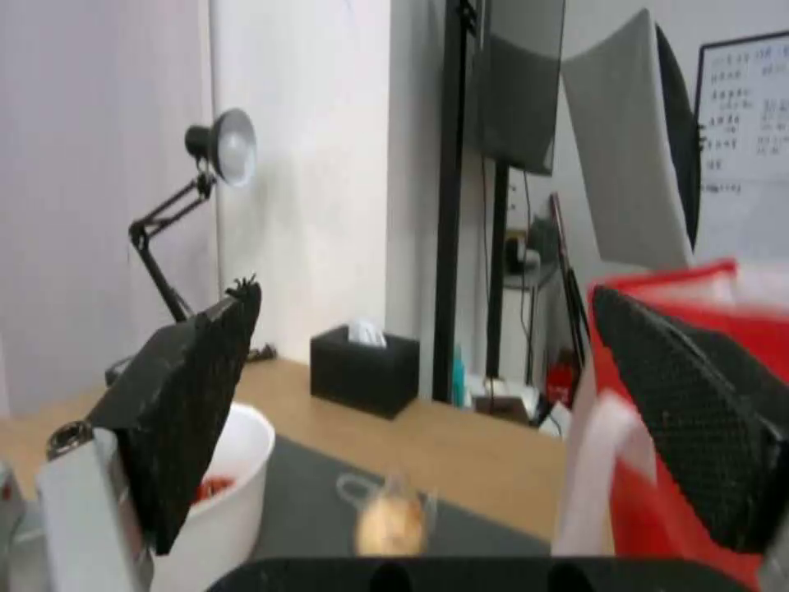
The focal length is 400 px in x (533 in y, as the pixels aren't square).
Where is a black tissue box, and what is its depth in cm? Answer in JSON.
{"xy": [364, 370], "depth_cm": 78.8}
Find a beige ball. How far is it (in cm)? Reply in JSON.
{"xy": [391, 520], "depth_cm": 44.1}
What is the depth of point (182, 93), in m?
1.123
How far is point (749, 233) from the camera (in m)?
2.171
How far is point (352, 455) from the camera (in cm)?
66.7
